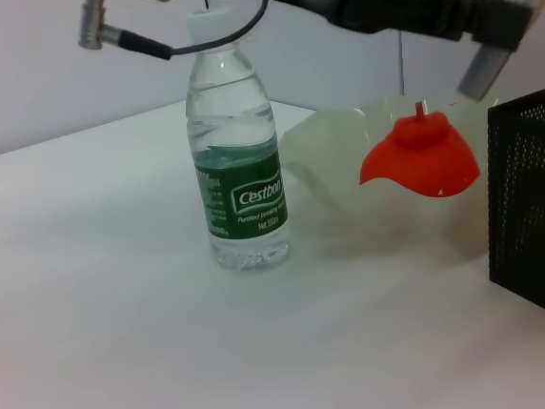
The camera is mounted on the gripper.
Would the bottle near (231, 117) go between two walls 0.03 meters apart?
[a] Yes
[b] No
[b] No

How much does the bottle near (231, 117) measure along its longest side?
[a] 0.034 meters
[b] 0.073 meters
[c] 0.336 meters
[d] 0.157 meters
[d] 0.157 meters

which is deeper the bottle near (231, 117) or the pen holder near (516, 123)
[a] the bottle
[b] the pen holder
[a] the bottle

